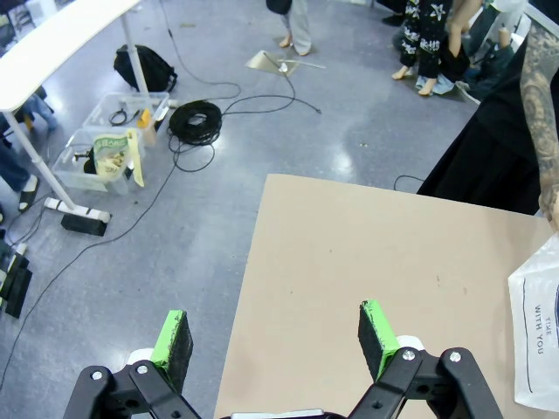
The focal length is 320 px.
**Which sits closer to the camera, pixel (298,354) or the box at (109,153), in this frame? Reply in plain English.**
Measured from the camera, the closer of pixel (298,354) and the box at (109,153) is pixel (298,354).

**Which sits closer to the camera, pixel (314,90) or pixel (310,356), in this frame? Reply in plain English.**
Measured from the camera, the closer of pixel (314,90) and pixel (310,356) is pixel (310,356).

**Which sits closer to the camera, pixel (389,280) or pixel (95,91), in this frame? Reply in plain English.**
Measured from the camera, the closer of pixel (389,280) and pixel (95,91) is pixel (389,280).

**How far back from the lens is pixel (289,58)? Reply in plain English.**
Seen from the camera, pixel (289,58) lies at a depth of 260 centimeters.

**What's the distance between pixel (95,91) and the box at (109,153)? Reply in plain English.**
The Euclidean distance from pixel (95,91) to the box at (109,153) measures 137 centimeters.

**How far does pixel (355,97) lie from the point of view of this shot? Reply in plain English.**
The distance from the camera to pixel (355,97) is 229 centimeters.

